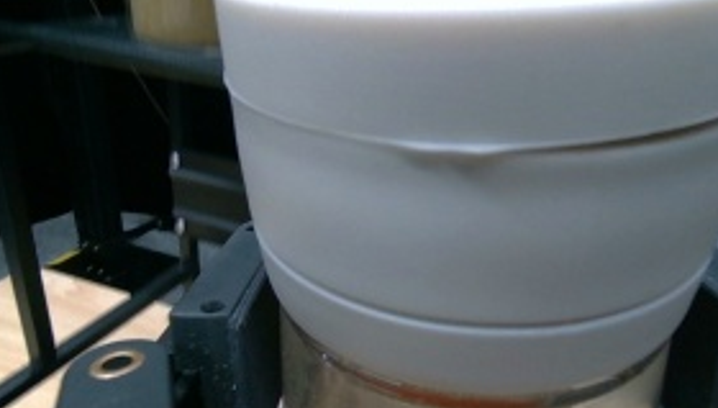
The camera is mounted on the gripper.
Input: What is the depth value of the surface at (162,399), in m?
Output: 0.063m
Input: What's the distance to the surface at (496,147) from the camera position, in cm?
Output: 4.9cm
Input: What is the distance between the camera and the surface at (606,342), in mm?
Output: 60mm
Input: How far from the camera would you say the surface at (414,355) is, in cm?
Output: 6.1cm
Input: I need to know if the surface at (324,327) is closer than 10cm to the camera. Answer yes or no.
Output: yes
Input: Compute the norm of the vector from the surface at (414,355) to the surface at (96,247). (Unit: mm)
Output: 1814mm
